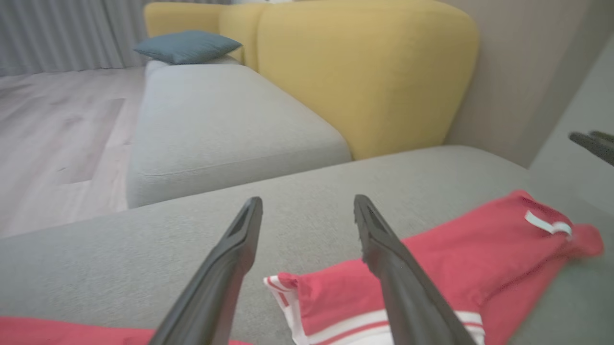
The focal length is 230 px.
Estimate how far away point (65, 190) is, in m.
0.895
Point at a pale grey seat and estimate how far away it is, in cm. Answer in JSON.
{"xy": [216, 119], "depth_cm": 63.0}
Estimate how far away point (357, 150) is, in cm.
71.1
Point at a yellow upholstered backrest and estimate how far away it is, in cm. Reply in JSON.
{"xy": [364, 72], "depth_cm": 61.4}
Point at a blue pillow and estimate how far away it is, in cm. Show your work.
Pixel: (186, 45)
Endpoints: (134, 50), (241, 44)
Apparent span = sqrt((241 - 134)^2 + (50 - 44)^2) = 107 px
Real span: about 65.5 cm
Depth = focal length * real span / apparent span = 230 * 65.5 / 107 = 140.8 cm
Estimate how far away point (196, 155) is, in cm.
51.3
